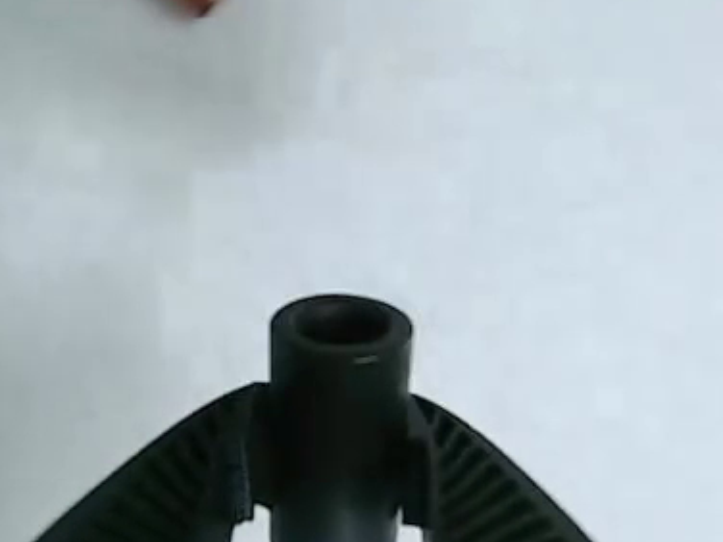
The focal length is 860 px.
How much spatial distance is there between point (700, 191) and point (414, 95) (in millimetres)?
60

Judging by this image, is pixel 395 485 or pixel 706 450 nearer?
pixel 395 485

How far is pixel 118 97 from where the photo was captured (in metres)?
0.164

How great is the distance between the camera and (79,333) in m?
0.182

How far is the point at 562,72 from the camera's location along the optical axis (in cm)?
16.2

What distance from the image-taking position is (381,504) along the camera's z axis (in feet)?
0.421

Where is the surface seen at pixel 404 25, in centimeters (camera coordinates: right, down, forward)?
(0.8, -4.5, 15.9)

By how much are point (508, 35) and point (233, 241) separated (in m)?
0.066

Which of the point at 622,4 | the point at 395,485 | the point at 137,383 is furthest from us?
the point at 137,383

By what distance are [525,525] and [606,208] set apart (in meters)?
0.086

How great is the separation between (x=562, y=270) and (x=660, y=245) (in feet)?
0.065

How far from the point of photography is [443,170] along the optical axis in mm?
169

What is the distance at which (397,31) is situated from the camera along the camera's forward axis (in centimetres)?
16.0

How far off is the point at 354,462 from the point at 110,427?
8.6 cm

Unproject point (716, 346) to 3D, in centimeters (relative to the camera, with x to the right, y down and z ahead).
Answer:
(7.5, 1.6, 18.3)

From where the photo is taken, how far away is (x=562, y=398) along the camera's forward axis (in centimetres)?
18.7

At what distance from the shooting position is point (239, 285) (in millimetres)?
178

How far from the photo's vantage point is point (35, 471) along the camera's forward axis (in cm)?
19.3

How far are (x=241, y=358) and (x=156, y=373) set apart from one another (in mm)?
19

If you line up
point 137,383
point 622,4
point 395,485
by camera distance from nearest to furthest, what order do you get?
point 395,485 → point 622,4 → point 137,383

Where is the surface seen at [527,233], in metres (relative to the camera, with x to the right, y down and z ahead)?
(0.033, -0.008, 0.174)

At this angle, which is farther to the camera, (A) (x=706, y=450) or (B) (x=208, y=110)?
(A) (x=706, y=450)
